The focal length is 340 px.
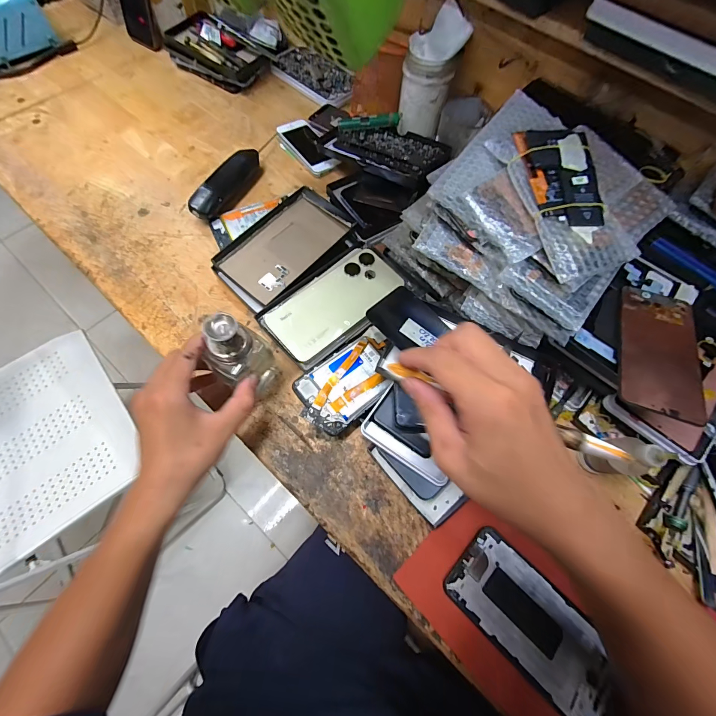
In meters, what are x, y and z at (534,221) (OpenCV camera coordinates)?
(0.162, -0.125, 0.312)

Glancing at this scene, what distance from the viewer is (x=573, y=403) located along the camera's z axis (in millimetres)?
392

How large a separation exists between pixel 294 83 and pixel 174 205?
0.333 meters

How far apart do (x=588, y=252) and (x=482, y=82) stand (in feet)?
1.161

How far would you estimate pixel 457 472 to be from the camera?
21.4 cm

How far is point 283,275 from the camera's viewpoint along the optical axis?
44.4cm

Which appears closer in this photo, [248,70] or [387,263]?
[387,263]

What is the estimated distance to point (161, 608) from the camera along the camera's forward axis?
2.750 feet

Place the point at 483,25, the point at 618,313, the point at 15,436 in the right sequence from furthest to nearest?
the point at 15,436
the point at 483,25
the point at 618,313

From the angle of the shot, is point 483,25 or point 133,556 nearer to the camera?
point 133,556

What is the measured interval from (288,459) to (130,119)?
2.056ft

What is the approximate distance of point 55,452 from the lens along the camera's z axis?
0.638 metres

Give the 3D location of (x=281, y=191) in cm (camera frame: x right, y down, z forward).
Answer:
(-11.8, -25.6, 52.5)

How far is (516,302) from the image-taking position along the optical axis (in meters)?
0.340

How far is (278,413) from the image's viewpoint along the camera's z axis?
0.388 meters

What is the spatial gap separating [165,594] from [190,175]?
0.972 m

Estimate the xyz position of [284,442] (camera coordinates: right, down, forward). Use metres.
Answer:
(-0.082, 0.095, 0.374)

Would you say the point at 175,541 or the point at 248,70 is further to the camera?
the point at 175,541

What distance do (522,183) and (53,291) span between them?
154.5cm

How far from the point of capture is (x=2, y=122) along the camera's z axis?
21.75 inches

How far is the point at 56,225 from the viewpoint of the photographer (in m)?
0.480

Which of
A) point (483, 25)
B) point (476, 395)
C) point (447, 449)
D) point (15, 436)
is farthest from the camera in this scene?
point (15, 436)

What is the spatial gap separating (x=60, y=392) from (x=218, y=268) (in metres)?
0.516
